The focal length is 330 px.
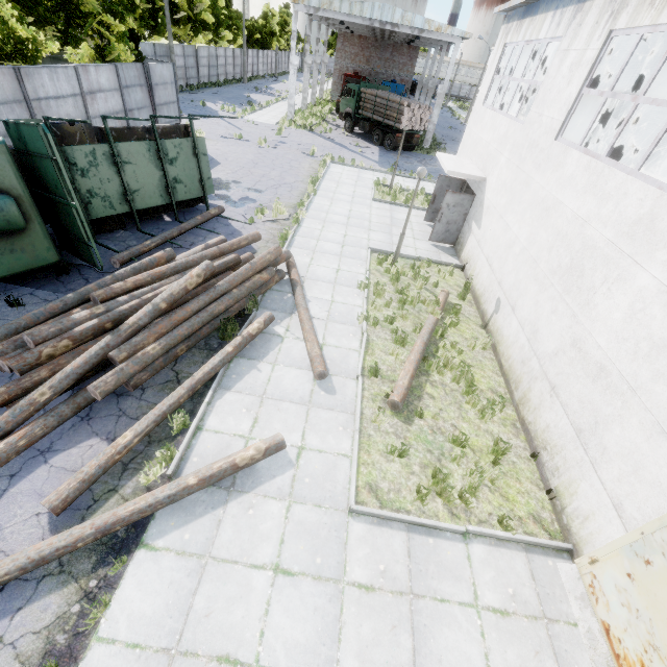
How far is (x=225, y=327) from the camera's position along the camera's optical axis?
7.90 meters

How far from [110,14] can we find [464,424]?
2481 centimetres

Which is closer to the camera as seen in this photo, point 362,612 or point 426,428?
point 362,612

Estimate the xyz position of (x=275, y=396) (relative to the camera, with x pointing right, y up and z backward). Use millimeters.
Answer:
(-1243, -1355, -7168)

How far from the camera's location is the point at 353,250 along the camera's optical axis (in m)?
13.0

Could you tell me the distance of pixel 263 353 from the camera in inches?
318

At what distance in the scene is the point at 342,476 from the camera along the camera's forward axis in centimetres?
604

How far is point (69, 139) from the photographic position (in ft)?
31.3

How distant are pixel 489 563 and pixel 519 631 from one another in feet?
2.71

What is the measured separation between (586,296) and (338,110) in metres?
42.1

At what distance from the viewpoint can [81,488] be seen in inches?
199

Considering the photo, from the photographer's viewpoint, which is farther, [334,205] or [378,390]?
[334,205]

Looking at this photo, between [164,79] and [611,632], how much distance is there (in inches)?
1070

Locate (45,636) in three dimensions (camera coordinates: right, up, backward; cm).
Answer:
(-345, -363, -399)

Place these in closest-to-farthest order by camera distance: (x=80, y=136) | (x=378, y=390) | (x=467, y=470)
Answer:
(x=467, y=470), (x=378, y=390), (x=80, y=136)

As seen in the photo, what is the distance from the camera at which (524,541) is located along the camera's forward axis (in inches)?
220

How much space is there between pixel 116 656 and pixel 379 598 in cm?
334

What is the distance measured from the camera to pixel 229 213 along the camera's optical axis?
13.9 metres

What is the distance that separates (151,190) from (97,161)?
1.73m

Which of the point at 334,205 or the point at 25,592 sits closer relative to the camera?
the point at 25,592

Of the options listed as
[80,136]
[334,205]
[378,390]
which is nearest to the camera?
[378,390]

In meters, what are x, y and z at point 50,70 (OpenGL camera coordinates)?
(-10.43, 9.70, -12.30)

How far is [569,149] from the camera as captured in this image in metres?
7.75
